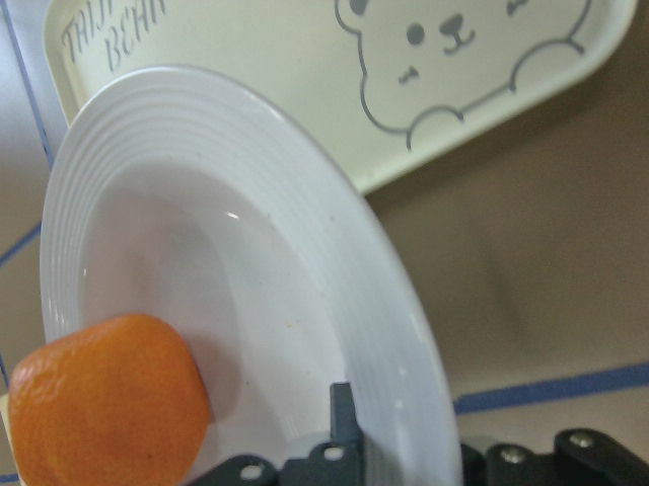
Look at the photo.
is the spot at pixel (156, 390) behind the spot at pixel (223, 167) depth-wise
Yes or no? Yes.
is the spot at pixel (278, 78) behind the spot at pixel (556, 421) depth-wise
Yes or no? Yes.
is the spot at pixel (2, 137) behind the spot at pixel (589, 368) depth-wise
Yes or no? Yes.
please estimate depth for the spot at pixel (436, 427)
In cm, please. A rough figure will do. 10 centimetres.
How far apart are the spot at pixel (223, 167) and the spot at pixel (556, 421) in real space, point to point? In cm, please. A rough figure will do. 19 centimetres.
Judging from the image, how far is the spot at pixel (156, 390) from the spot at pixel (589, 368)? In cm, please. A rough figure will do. 18 centimetres.
